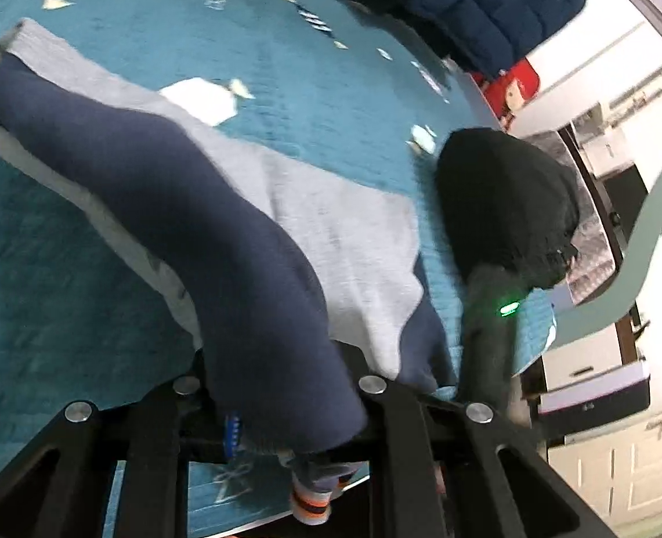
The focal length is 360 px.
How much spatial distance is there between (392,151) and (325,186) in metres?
0.282

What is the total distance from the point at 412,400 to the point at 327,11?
82.5cm

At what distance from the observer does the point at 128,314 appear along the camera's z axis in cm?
19.3

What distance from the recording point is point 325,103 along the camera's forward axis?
459 millimetres

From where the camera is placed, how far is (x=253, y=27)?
413 mm

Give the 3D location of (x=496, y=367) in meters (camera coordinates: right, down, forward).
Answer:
(0.087, 0.053, 0.167)

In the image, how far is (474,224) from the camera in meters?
0.508

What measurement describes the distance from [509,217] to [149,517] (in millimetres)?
529

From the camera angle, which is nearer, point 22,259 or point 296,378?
point 296,378

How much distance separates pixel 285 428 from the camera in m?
0.073

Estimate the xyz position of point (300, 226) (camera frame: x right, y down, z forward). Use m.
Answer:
(-0.023, -0.032, 0.262)

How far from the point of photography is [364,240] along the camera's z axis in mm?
328

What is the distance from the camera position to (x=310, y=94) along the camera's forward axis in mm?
441

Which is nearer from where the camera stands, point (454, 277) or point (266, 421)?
point (266, 421)

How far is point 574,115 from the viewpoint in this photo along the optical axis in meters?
1.552

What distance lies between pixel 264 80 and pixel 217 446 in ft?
1.357

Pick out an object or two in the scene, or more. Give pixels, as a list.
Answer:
- orange-striped cuff [314,498]

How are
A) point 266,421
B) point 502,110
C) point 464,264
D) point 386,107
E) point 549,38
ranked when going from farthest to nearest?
point 502,110, point 549,38, point 386,107, point 464,264, point 266,421
